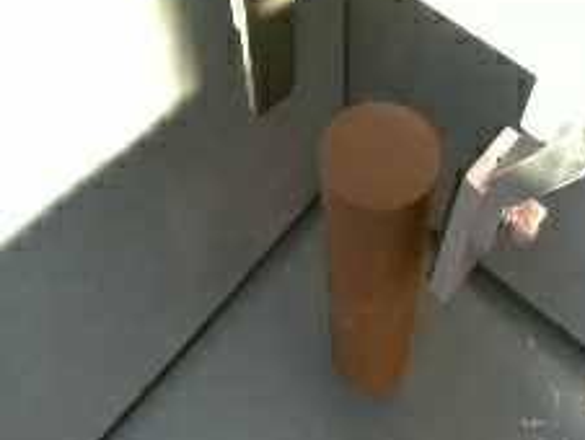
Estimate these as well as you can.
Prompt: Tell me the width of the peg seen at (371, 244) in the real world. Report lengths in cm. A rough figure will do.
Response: Approximately 3 cm

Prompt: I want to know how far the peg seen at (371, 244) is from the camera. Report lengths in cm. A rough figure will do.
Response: Approximately 13 cm

